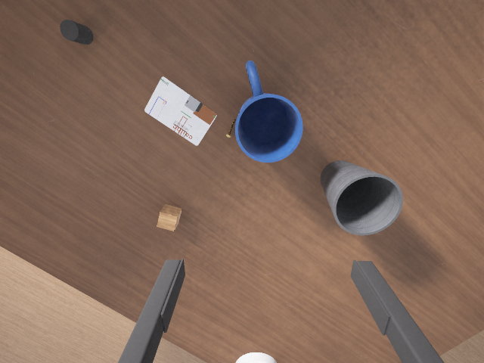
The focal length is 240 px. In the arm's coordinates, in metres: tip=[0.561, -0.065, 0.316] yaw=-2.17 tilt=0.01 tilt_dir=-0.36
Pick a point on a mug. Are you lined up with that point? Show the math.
Mug: pixel (267, 123)
Going straight down, the gripper lands at: (254, 151)
Gap right in the picture ≈ 0.016 m
Gap up in the picture ≈ 0.040 m
Picture right, in the arm's axes = (cos(yaw), sin(yaw)) = (cos(-2.17), sin(-2.17)) = (-0.564, -0.826)
Picture up, in the arm's axes = (-sin(yaw), cos(yaw)) = (0.826, -0.564)
Move = gap right × picture right + gap up × picture up = 0.016 × (-0.564, -0.826) + 0.040 × (0.826, -0.564) = (0.024, -0.036) m
Target = tip + move = (0.561, -0.065) + (0.024, -0.036) = (0.585, -0.101) m
Distance to move = √(0.024² + (-0.036)²) = 0.043 m
Lined up (within 0.02 m)? 0.043 ≥ 0.02, so no
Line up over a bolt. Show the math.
Bolt: pixel (228, 134)
Going straight down, the gripper lands at: (254, 151)
Gap right in the picture ≈ -0.036 m
Gap up in the picture ≈ 0.025 m
Picture right, in the arm's axes = (cos(yaw), sin(yaw)) = (cos(-2.17), sin(-2.17)) = (-0.564, -0.826)
Picture up, in the arm's axes = (-sin(yaw), cos(yaw)) = (0.826, -0.564)
Move = gap right × picture right + gap up × picture up = -0.036 × (-0.564, -0.826) + 0.025 × (0.826, -0.564) = (0.041, 0.016) m
Target = tip + move = (0.561, -0.065) + (0.041, 0.016) = (0.602, -0.049) m
Distance to move = √(0.041² + 0.016²) = 0.044 m
Lined up before moving (within 0.02 m)? 0.044 ≥ 0.02, so no
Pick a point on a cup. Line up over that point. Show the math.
Cup: pixel (361, 198)
Going straight down, the gripper lands at: (254, 151)
Gap right in the picture ≈ 0.145 m
Gap up in the picture ≈ -0.057 m
Picture right, in the arm's axes = (cos(yaw), sin(yaw)) = (cos(-2.17), sin(-2.17)) = (-0.564, -0.826)
Picture up, in the arm's axes = (-sin(yaw), cos(yaw)) = (0.826, -0.564)
Move = gap right × picture right + gap up × picture up = 0.145 × (-0.564, -0.826) + (-0.057) × (0.826, -0.564) = (-0.129, -0.088) m
Target = tip + move = (0.561, -0.065) + (-0.129, -0.088) = (0.432, -0.153) m
Distance to move = √((-0.129)² + (-0.088)²) = 0.156 m
Lined up before moving (within 0.02 m)? 0.156 ≥ 0.02, so no
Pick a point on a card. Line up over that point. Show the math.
Card: pixel (180, 111)
Going straight down, the gripper lands at: (254, 151)
Gap right in the picture ≈ -0.102 m
Gap up in the picture ≈ 0.056 m
Picture right, in the arm's axes = (cos(yaw), sin(yaw)) = (cos(-2.17), sin(-2.17)) = (-0.564, -0.826)
Picture up, in the arm's axes = (-sin(yaw), cos(yaw)) = (0.826, -0.564)
Move = gap right × picture right + gap up × picture up = -0.102 × (-0.564, -0.826) + 0.056 × (0.826, -0.564) = (0.104, 0.053) m
Target = tip + move = (0.561, -0.065) + (0.104, 0.053) = (0.665, -0.012) m
Distance to move = √(0.104² + 0.053²) = 0.117 m
Lined up before moving (within 0.02 m)? 0.117 ≥ 0.02, so no
